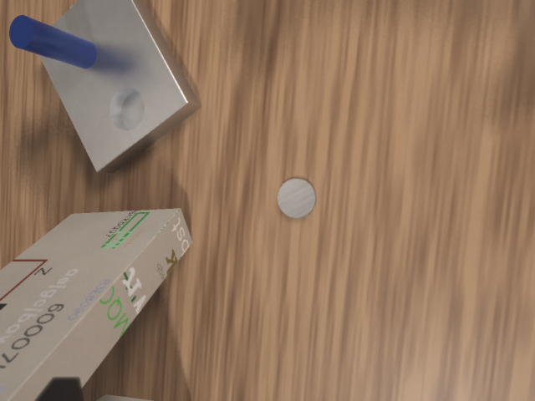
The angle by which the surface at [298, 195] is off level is 0 degrees.
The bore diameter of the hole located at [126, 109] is 24 millimeters.
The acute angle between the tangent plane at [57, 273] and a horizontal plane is 63 degrees.
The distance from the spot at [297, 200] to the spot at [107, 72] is 130 millimeters.
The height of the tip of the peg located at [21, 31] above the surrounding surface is 43 millimeters.
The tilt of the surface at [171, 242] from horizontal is 90 degrees.
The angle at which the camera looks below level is 69 degrees.
